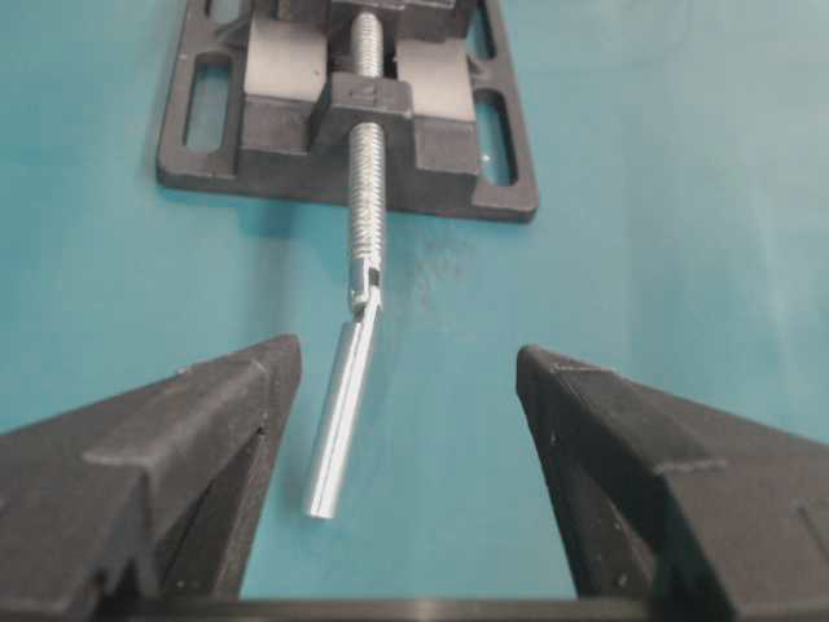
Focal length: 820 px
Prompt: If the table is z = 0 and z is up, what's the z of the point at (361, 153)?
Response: 0.045 metres

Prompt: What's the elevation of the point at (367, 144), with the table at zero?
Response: 0.046 metres

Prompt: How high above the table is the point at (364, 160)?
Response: 0.046 metres

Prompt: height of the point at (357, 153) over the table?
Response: 0.044 metres

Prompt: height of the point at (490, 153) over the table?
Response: 0.000 metres

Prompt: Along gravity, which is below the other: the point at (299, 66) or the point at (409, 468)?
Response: the point at (409, 468)

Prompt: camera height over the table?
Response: 0.258 metres

